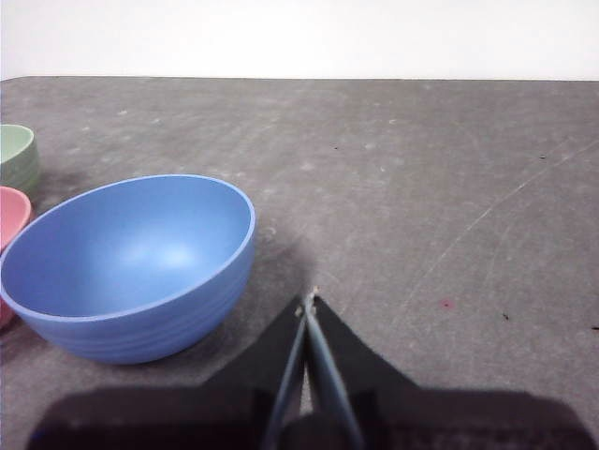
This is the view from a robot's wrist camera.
- Next: depth of point (434, 76) minus depth of point (437, 281). Tell me briefly.
- Around 16.1 in, I think.
- Point (217, 89) is it farther from camera than point (531, 390)? (Y/N)
- Y
- distance camera point (460, 93)
Tell me briefly.
- Roughly 25.4 in from the viewpoint.
